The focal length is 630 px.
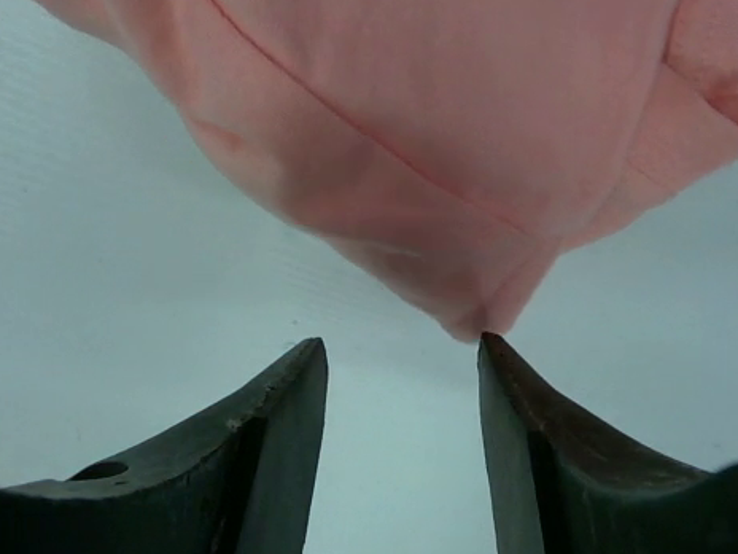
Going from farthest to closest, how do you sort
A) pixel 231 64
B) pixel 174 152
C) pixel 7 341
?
pixel 7 341, pixel 174 152, pixel 231 64

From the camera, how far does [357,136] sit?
13.1cm

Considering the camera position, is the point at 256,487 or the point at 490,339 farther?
the point at 490,339

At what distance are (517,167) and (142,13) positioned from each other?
0.08 meters

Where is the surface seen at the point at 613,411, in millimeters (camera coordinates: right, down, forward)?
(91, 50, 228)

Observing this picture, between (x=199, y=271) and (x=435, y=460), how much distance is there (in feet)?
0.40

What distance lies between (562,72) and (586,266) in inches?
2.81

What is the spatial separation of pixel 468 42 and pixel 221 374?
13.7 centimetres

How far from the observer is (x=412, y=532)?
283 mm

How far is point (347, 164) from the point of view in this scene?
13.3cm

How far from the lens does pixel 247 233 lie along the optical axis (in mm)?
174

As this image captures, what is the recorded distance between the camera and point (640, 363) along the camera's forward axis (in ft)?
0.69

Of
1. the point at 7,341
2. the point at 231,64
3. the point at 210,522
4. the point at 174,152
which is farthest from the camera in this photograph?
the point at 7,341

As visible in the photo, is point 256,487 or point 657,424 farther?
point 657,424

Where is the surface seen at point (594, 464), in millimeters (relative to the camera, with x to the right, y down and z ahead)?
(27, 22, 73)

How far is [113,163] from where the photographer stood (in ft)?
0.52

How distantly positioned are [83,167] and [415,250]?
0.09m

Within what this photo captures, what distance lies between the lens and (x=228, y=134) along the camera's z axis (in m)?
0.13

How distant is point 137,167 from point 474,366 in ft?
0.40

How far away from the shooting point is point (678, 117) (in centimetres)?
13.1

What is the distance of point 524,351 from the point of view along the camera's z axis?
206 mm

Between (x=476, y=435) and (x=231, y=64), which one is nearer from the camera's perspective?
(x=231, y=64)

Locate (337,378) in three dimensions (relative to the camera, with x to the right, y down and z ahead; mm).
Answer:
(-10, 34, 214)
